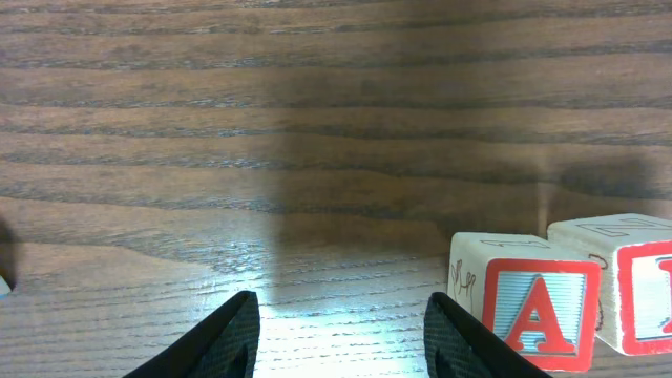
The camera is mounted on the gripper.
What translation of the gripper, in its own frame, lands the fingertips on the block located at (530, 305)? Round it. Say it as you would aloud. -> Right: two inches; up: zero inches; back: zero inches
